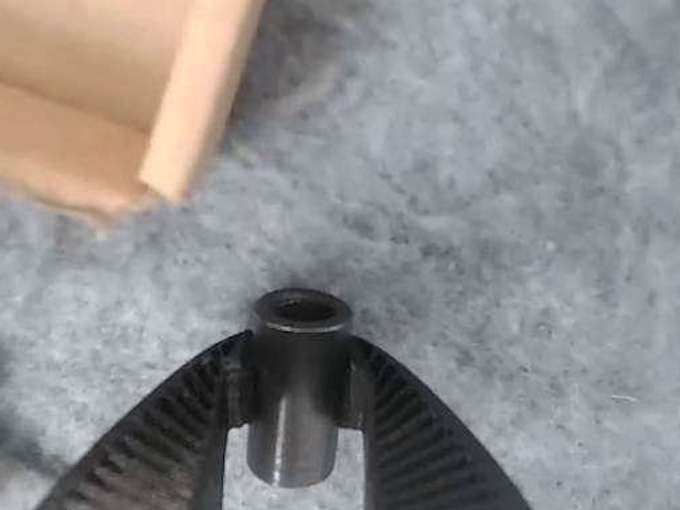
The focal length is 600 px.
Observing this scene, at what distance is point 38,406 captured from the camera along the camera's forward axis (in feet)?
0.41

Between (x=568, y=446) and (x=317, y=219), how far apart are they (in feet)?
0.24

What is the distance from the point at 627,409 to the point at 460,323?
0.04 meters

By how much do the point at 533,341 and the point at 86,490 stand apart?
87 mm

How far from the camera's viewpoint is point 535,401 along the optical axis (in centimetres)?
12.9

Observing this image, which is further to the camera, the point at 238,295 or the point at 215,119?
the point at 238,295

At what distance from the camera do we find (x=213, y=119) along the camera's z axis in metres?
0.07

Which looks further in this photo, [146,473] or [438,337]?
[438,337]

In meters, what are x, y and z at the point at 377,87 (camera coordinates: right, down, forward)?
(0.007, -0.031, 0.112)

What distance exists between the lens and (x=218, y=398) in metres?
0.10

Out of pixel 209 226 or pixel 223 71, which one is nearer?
pixel 223 71

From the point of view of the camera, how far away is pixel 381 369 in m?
0.11

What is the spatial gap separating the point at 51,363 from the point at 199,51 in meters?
0.08

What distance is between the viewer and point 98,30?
0.11 meters

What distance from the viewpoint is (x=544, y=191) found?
11.8 centimetres

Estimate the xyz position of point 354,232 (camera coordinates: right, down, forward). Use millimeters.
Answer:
(3, -4, 118)

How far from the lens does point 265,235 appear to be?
11.7cm

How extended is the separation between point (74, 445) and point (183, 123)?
89 mm

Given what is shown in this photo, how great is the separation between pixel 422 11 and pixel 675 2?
0.153ft

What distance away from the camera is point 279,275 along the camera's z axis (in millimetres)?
119

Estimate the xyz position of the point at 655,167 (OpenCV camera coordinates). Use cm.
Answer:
(6.1, -1.7, 11.8)
